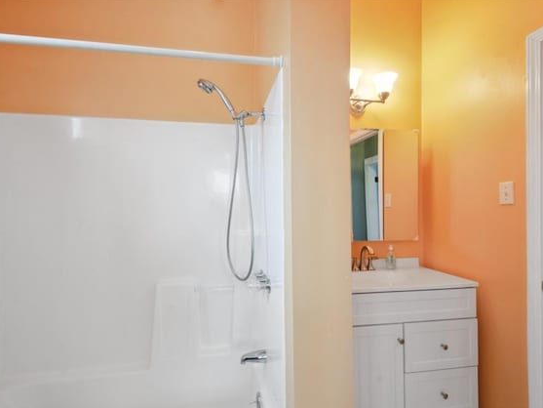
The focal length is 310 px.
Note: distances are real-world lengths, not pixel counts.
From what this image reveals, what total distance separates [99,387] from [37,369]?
0.34 meters

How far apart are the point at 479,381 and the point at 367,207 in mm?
1137

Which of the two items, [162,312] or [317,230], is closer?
[317,230]

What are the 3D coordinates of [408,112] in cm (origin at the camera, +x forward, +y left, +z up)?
(212, -93, 62)

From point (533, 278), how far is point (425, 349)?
59 cm

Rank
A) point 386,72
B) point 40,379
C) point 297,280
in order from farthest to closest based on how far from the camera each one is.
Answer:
point 386,72 → point 40,379 → point 297,280

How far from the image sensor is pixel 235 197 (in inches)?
73.1

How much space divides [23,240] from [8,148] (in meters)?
0.48

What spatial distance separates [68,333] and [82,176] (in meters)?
0.84

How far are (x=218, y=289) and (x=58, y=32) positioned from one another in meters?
1.67

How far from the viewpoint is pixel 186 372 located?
1.70m

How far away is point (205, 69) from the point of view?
1866mm

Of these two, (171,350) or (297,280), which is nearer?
(297,280)

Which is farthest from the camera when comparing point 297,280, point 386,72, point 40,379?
point 386,72

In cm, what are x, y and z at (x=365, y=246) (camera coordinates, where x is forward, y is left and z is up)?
(205, -61, -28)

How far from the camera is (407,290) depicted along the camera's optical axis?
1576 millimetres

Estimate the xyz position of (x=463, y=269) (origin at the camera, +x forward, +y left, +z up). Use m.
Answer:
(1.83, -1.12, -0.38)

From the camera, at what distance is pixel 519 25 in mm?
1491

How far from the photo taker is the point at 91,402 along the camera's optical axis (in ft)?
5.24

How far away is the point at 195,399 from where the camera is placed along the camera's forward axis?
166 centimetres

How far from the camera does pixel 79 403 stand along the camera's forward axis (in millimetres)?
1592

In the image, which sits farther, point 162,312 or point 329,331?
point 162,312

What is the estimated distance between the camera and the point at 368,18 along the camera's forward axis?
206 cm
